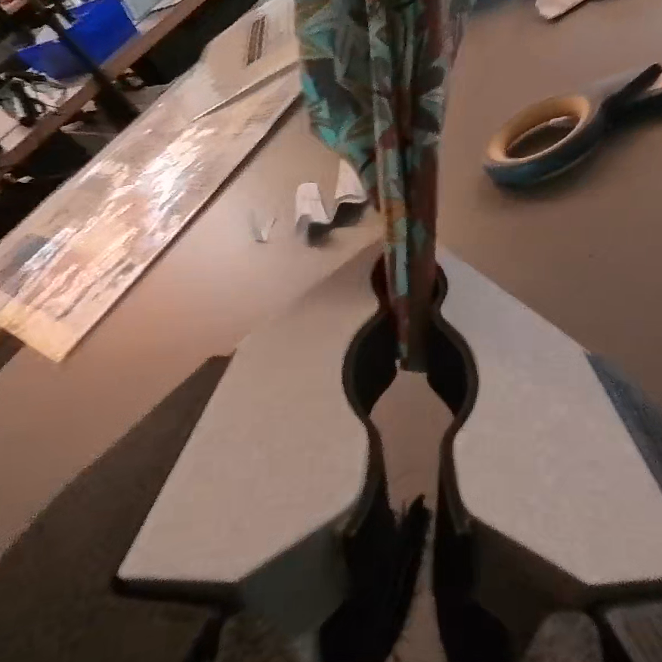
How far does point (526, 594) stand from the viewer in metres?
0.067

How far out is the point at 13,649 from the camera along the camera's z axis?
6.5 cm

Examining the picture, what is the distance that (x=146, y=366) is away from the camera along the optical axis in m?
0.314

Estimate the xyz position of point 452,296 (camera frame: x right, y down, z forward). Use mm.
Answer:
(23, -6, 108)

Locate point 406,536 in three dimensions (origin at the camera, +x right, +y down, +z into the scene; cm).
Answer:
(2.4, 6.0, 17.9)

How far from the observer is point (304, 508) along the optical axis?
7.4 centimetres

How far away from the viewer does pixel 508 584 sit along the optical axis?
0.069 meters

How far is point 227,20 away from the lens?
6.022ft

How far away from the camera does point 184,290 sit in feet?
1.125

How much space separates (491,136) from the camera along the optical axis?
27.9 cm

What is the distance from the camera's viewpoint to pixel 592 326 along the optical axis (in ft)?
0.611

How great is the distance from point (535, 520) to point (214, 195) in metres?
0.361

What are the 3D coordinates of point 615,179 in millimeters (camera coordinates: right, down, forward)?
(111, -58, 218)
